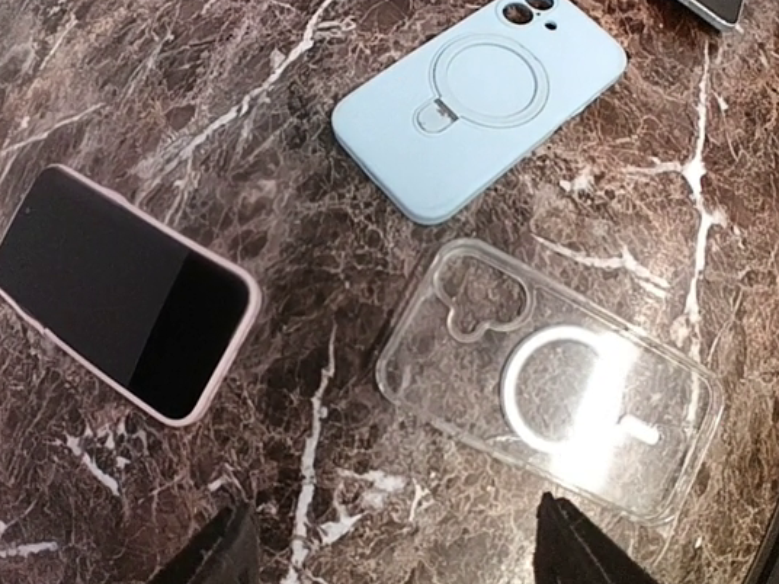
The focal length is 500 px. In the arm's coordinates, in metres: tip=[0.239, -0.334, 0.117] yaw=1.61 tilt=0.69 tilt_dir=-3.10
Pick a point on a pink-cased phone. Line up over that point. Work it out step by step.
Pink-cased phone: pixel (102, 191)
Spot straight below the gripper: (398, 464)
Gap right in the image ~ -0.141 m
Gap up in the image ~ 0.122 m
Image right, in the arm's axes = (cos(yaw), sin(yaw)) = (cos(1.61), sin(1.61)) = (-0.039, 0.999)
Image up, in the arm's axes = (-sin(yaw), cos(yaw)) = (-0.999, -0.039)
Move = gap right * image right + gap up * image up = -0.141 * (-0.039, 0.999) + 0.122 * (-0.999, -0.039) = (-0.116, -0.146) m
Goal = tip + move = (0.239, -0.334) + (-0.116, -0.146) = (0.123, -0.480) m
Distance to move = sqrt((-0.116)**2 + (-0.146)**2) = 0.186 m
Lined up before moving (within 0.02 m)? 0.186 >= 0.02, so no
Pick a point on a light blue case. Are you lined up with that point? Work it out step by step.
Light blue case: pixel (464, 106)
Spot straight below the gripper: (398, 464)
Gap right in the image ~ 0.034 m
Gap up in the image ~ 0.156 m
Image right, in the arm's axes = (cos(yaw), sin(yaw)) = (cos(1.61), sin(1.61)) = (-0.039, 0.999)
Image up, in the arm's axes = (-sin(yaw), cos(yaw)) = (-0.999, -0.039)
Move = gap right * image right + gap up * image up = 0.034 * (-0.039, 0.999) + 0.156 * (-0.999, -0.039) = (-0.157, 0.028) m
Goal = tip + move = (0.239, -0.334) + (-0.157, 0.028) = (0.082, -0.306) m
Distance to move = sqrt((-0.157)**2 + 0.028**2) = 0.159 m
Lined up (within 0.02 m)? 0.159 >= 0.02, so no
